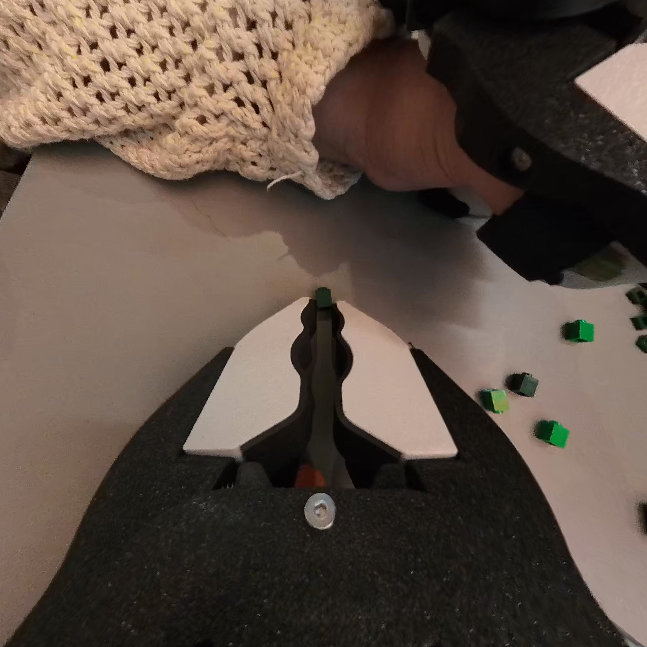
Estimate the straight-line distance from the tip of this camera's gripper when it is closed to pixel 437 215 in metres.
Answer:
0.091

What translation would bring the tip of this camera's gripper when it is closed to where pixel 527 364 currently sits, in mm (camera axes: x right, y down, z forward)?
(112, 32, 7)

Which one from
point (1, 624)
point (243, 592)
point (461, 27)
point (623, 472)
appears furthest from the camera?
point (623, 472)

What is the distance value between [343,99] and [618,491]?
23.0 cm

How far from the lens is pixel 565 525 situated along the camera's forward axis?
13.5cm

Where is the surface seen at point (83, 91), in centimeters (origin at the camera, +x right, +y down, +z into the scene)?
(-10.7, -10.3, 12.1)

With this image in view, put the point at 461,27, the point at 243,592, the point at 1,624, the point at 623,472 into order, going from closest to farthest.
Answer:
the point at 243,592, the point at 461,27, the point at 1,624, the point at 623,472

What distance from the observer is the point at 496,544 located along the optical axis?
4.5cm

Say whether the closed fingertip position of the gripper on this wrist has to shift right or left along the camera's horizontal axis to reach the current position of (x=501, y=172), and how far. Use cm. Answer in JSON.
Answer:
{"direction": "right", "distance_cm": 4.3}

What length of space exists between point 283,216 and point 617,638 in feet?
0.567

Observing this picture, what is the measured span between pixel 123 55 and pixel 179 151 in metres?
0.036

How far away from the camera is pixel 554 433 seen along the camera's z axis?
13.5 centimetres

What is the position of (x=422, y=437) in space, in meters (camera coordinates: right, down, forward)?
(0.024, 0.028, 0.066)

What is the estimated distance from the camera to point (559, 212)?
67mm

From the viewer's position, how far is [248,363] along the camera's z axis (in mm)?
88

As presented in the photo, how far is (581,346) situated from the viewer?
0.154 meters

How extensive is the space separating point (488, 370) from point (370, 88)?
0.143 metres

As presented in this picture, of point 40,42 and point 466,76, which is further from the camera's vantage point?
point 40,42

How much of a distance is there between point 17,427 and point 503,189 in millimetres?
217

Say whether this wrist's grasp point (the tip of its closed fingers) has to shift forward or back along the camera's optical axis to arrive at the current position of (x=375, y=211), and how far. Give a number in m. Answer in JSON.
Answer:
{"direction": "forward", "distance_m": 0.019}

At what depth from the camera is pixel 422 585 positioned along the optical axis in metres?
0.041

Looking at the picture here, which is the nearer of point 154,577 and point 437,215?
point 154,577

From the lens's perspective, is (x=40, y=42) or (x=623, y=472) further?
(x=623, y=472)

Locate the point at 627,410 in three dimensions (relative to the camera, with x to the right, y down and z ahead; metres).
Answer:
(0.166, 0.048, 0.148)

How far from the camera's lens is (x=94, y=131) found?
133 millimetres

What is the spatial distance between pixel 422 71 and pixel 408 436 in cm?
11.5

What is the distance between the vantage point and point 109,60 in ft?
0.377
